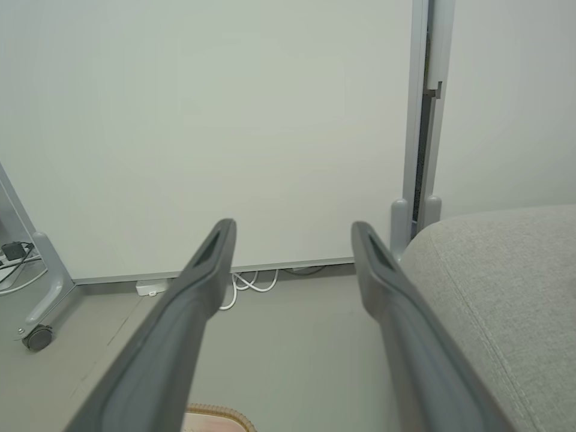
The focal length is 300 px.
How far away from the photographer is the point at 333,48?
1.847 feet

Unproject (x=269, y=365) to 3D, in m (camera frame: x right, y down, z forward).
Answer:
(-0.041, 0.324, 0.633)

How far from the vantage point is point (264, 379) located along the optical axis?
0.608 meters

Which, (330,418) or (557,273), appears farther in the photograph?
(330,418)

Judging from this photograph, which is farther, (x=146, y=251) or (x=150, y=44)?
(x=146, y=251)

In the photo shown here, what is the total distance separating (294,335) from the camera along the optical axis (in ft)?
2.281

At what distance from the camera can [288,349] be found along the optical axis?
2.172ft

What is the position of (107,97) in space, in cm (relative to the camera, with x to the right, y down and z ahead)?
(-38.4, -25.2, 62.1)

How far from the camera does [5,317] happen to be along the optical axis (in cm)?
87.7

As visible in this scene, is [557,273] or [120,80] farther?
[120,80]

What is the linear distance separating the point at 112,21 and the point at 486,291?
0.753 m

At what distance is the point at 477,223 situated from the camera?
0.392 meters

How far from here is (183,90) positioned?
1.999 ft

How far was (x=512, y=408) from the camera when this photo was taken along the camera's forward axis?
8.02 inches

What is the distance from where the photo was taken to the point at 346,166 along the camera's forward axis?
2.219 ft

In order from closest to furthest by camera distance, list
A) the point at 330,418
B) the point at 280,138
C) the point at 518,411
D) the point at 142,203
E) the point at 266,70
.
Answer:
the point at 518,411, the point at 330,418, the point at 266,70, the point at 280,138, the point at 142,203

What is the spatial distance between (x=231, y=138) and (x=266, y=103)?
0.359 ft

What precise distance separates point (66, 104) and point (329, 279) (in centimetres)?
76.7

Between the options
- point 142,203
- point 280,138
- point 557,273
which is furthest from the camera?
point 142,203

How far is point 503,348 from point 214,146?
0.614 metres

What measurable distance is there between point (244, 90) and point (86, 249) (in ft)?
2.048

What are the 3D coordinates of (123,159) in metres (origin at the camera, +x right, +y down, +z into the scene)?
(-0.383, -0.131, 0.687)

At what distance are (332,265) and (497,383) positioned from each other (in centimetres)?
67.7
